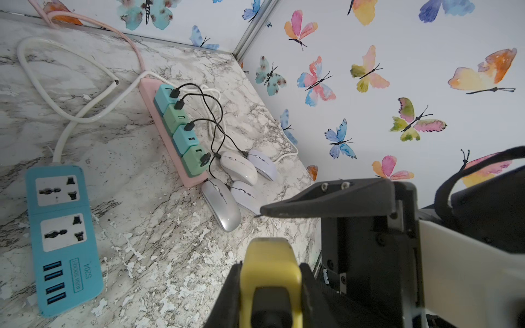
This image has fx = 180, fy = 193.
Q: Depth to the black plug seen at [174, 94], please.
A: I'd say 13.3 inches.
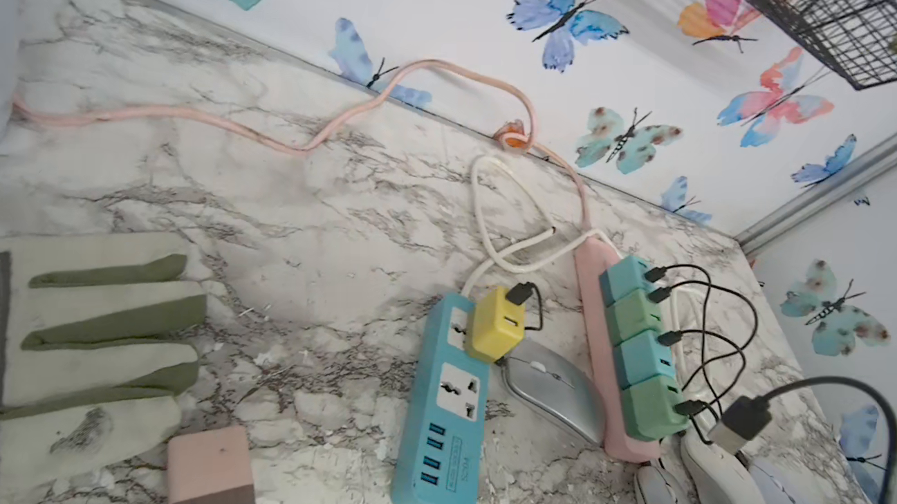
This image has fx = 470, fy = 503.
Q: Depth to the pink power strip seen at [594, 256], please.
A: I'd say 20.6 inches.
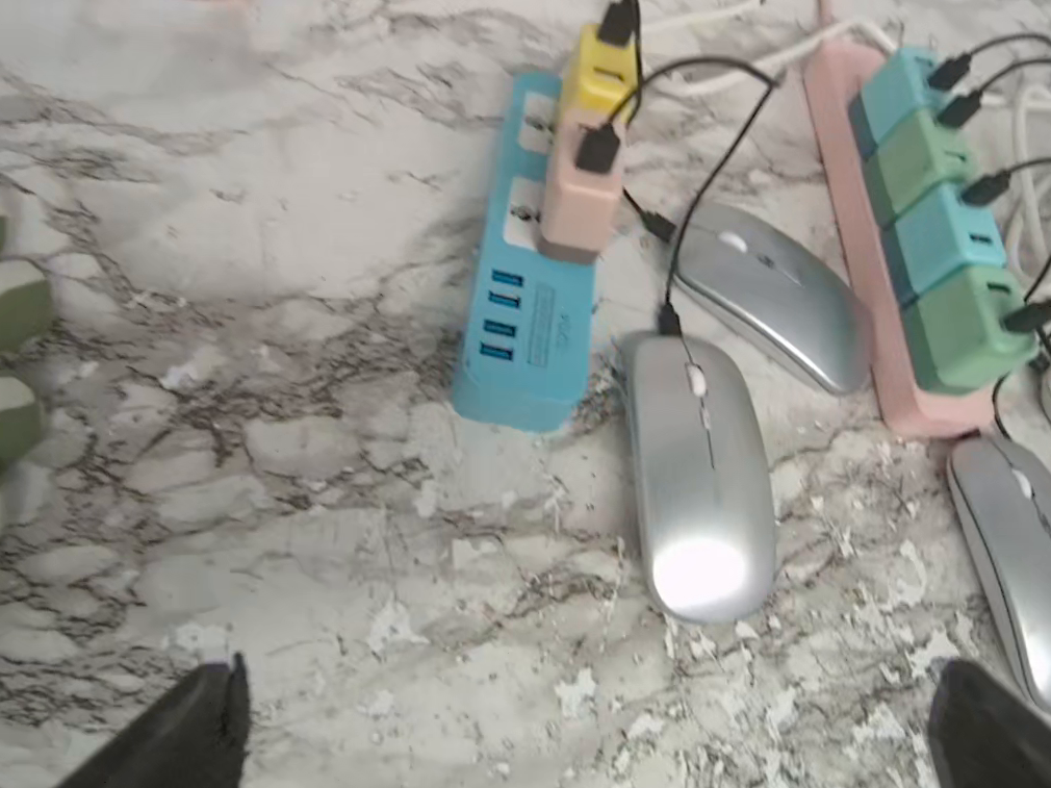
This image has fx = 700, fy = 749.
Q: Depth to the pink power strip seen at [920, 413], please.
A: I'd say 12.7 inches.
